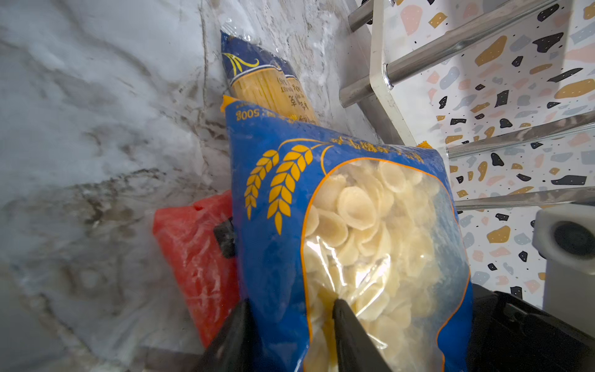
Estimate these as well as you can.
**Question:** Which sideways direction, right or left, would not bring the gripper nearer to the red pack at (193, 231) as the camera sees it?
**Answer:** right

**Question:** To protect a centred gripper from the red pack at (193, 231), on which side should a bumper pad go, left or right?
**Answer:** left

